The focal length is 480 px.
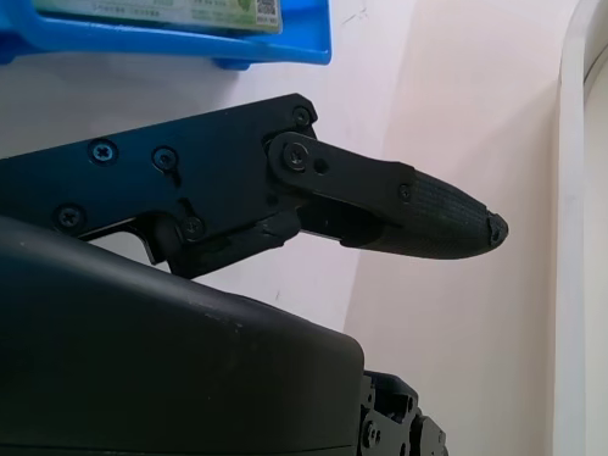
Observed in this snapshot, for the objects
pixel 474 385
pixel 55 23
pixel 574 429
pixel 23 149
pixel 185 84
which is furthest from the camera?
pixel 474 385

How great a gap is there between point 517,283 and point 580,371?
254 millimetres

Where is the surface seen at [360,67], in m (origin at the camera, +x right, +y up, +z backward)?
(0.071, 0.201, -0.595)

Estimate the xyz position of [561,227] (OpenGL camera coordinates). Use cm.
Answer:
(37.5, 0.1, -67.5)

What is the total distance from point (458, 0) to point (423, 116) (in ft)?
0.971

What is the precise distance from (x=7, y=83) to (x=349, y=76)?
412 mm

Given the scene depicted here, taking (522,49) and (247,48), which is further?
(522,49)

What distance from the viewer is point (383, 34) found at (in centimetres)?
66.9

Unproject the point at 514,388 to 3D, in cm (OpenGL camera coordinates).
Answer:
(34.8, -26.4, -77.3)

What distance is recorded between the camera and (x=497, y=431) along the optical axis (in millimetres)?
760

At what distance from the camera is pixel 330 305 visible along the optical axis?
1.791ft

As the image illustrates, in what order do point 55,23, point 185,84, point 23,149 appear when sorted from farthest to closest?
point 185,84
point 23,149
point 55,23

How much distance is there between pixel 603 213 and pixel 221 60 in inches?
30.00

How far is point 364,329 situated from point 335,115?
0.499 metres

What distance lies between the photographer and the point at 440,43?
41.22 inches

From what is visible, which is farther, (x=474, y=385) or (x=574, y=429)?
(x=474, y=385)

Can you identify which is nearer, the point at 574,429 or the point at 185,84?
the point at 185,84

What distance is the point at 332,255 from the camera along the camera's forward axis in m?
0.542

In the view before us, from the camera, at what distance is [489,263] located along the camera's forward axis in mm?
861

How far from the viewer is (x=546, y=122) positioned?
90.8 cm

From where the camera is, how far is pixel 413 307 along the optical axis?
885 millimetres

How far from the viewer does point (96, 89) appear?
9.89 inches

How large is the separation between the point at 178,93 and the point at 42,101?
0.311ft
